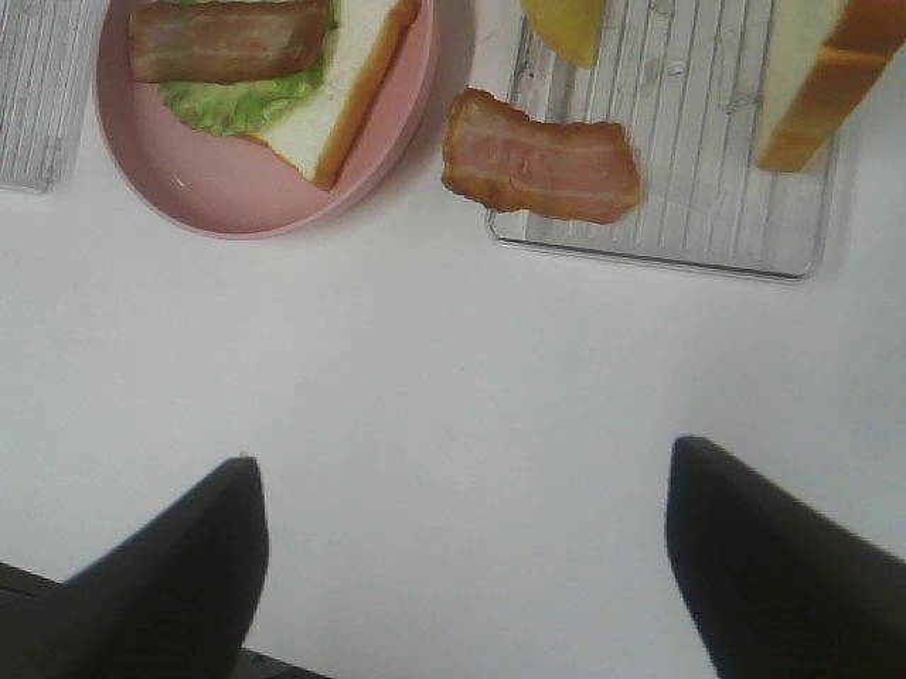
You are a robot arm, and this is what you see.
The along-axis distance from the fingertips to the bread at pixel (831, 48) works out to 124 mm.
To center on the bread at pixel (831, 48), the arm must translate right.
